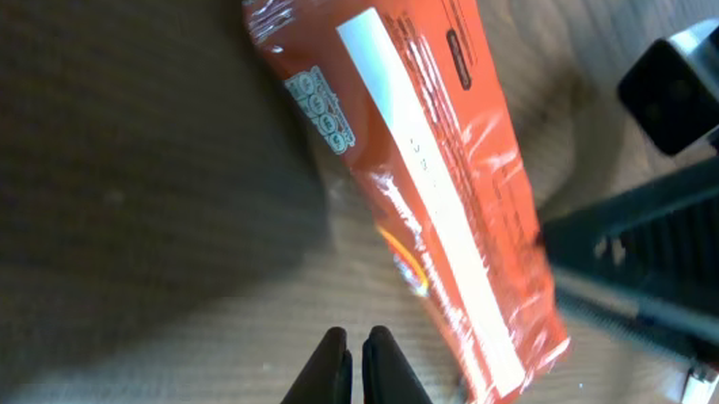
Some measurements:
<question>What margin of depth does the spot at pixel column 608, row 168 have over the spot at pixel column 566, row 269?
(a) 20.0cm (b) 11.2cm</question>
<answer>(b) 11.2cm</answer>
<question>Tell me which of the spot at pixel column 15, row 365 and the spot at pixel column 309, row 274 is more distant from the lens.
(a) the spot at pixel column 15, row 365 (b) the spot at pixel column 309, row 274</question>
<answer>(b) the spot at pixel column 309, row 274</answer>
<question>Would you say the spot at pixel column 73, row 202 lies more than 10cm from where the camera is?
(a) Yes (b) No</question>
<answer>(b) No</answer>
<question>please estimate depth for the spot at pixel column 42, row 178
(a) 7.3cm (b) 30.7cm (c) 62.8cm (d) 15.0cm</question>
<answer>(a) 7.3cm</answer>
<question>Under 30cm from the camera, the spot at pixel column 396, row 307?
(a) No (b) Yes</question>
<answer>(b) Yes</answer>
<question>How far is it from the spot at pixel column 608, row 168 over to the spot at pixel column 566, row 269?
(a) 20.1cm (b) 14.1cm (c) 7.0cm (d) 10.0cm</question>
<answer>(b) 14.1cm</answer>
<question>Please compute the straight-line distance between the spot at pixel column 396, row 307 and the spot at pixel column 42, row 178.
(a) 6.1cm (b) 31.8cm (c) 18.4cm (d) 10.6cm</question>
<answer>(d) 10.6cm</answer>
